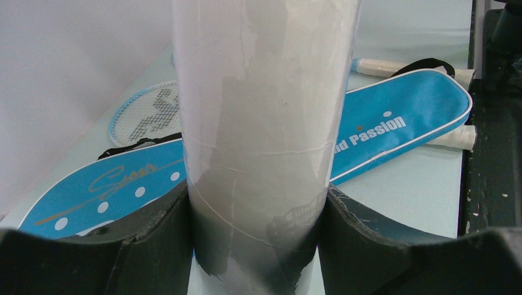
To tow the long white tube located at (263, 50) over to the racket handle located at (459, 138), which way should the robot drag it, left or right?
right
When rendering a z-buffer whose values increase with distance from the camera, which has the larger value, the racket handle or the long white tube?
the racket handle
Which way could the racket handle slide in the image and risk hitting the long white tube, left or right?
left
